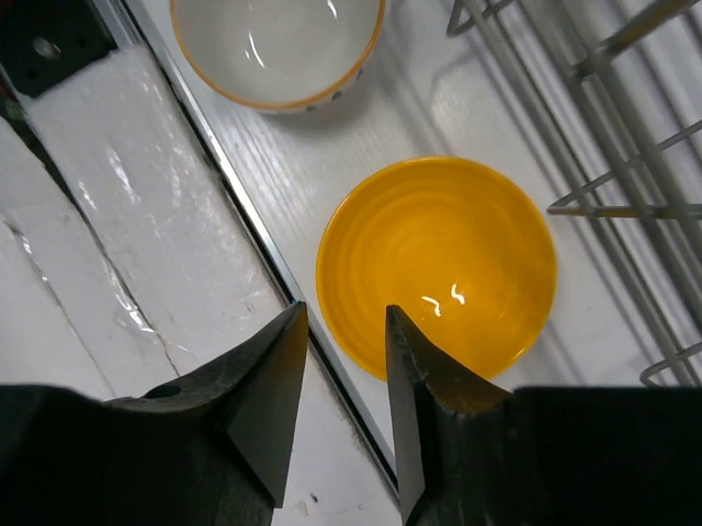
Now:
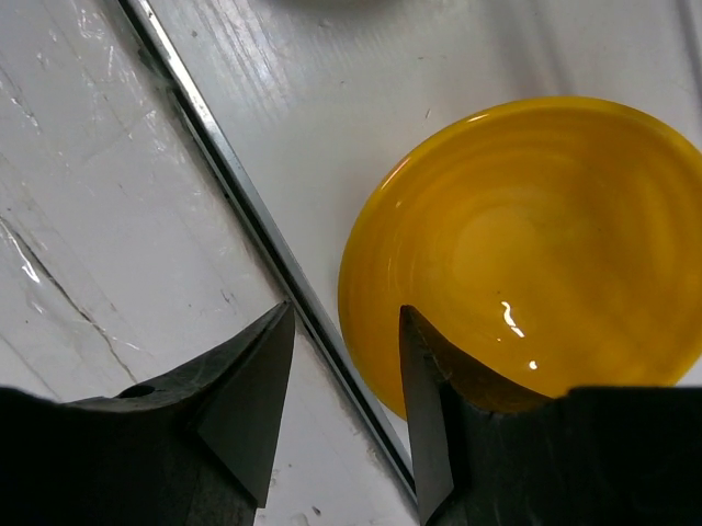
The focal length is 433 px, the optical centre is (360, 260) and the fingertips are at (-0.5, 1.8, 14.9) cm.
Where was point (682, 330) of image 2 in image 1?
[538, 294]
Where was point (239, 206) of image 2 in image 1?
[258, 245]
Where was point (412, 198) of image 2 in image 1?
[359, 229]
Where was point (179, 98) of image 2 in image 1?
[224, 183]
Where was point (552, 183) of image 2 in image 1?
[445, 214]
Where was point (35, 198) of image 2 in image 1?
[132, 245]
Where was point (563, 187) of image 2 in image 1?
[452, 216]
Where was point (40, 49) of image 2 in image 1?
[150, 156]
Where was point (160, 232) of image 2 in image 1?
[208, 263]
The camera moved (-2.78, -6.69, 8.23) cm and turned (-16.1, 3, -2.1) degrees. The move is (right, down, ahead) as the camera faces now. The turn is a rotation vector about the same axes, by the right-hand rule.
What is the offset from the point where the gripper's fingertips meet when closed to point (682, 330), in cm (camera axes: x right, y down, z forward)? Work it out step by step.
Same point in image 1: (538, 294)
Lens distortion: small
Without the rotation = (538, 294) rotated by (16.1, -3, 2.1) degrees = (515, 178)
Shift in x = 515 - 682 = -167 px
Pixels from centre = 515 - 360 = 155 px
Depth = (focal length * move right - pixels from centre * move ahead) / shift = (433 * (-2.78) - 155 * 8.23) / (-167) = (-1203.74 - 1275.65) / (-167) = -2479.39 / (-167) = 14.8 cm
Right of the camera ~ 11.2 cm
Down from the camera ~ 2.4 cm
Offset = (right, down, depth) - fingertips = (11.2, 2.4, 14.8) - (-0.5, 1.8, 14.9) = (11.7, 0.6, -0.1) cm
Is that point where the fingertips would close? no
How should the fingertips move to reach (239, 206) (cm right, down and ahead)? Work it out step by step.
Same point in image 1: (258, 245)
Lens distortion: small
Without the rotation = (258, 245) rotated by (16.1, -3, 2.1) degrees = (230, 113)
Shift in y = 113 - 206 = -93 px
Pixels from centre = 113 - 260 = -147 px
Depth = (focal length * move down - pixels from centre * move ahead) / shift = (433 * (-6.69) - (-147) * 8.23) / (-93) = (-2896.77 - (-1209.81)) / (-93) = -1686.96 / (-93) = 18.1 cm
Right of the camera = (x - centre x) * depth / focal length = (239 - 360) * 18.1 / 433 = -5.1 cm
Down from the camera = (y - centre y) * depth / focal length = (206 - 260) * 18.1 / 433 = -2.3 cm
Offset = (right, down, depth) - fingertips = (-5.1, -2.3, 18.1) - (-0.5, 1.8, 14.9) = (-4.6, -4.1, 3.2) cm
Is that point where the fingertips would close? no
